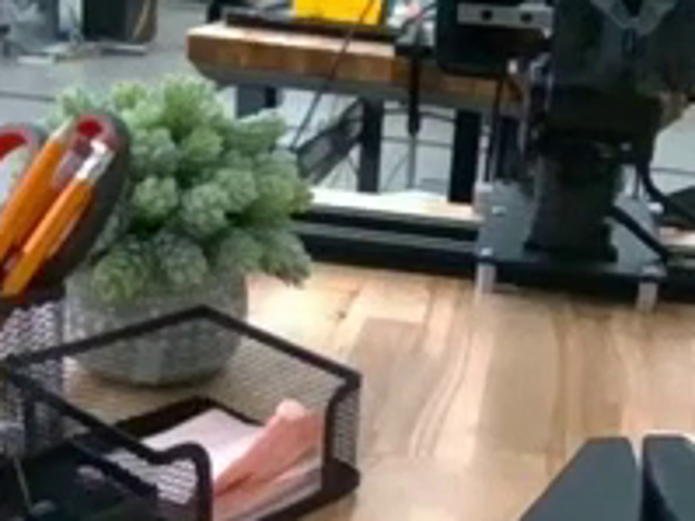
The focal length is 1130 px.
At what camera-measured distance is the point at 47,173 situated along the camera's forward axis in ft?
1.38

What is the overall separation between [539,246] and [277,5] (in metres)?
1.32

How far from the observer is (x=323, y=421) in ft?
1.57

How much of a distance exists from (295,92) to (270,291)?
1.27 meters

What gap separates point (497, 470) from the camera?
518mm

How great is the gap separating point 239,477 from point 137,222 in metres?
0.14

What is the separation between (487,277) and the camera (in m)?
0.75

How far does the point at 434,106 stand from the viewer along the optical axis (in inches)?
68.54

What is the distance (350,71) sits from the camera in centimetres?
174.4

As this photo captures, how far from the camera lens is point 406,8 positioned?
190.8 centimetres

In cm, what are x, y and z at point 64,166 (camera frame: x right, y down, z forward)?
(-9.6, -3.2, 41.9)

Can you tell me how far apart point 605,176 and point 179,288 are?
31.5 cm

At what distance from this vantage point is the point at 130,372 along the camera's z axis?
1.854 ft

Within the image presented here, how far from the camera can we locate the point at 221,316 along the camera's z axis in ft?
1.77

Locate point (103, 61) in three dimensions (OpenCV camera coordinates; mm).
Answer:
(-1045, -874, 5300)

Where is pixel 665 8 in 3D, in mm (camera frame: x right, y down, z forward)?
(163, -129, 567)
